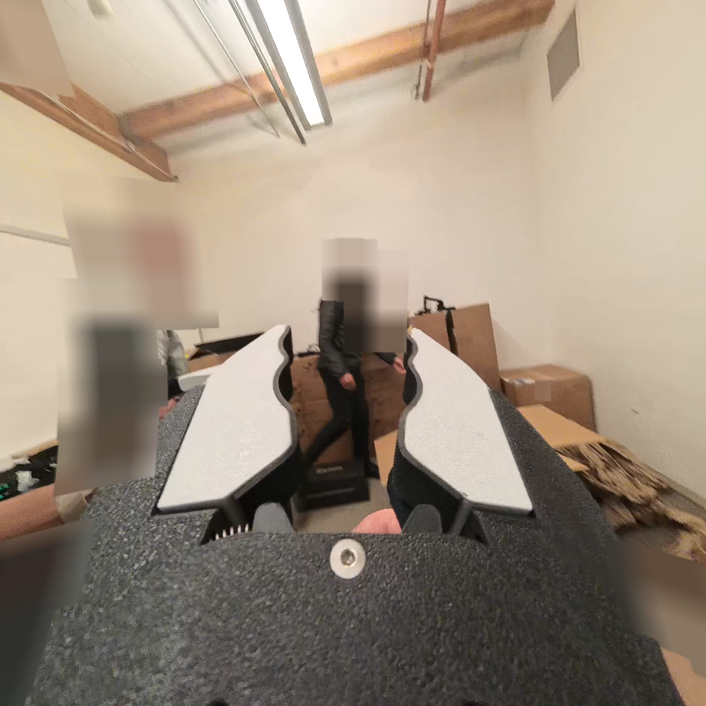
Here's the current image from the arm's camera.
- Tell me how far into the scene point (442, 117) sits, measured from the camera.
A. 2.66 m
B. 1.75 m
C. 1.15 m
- A. 2.66 m
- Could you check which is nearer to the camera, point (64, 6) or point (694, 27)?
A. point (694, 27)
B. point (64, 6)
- A. point (694, 27)
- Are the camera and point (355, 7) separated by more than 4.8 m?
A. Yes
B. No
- B. No
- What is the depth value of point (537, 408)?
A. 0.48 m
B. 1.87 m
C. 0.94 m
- B. 1.87 m
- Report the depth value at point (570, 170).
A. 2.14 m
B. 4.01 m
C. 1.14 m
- A. 2.14 m
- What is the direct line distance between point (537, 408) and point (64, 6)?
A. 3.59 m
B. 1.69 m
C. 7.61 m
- A. 3.59 m
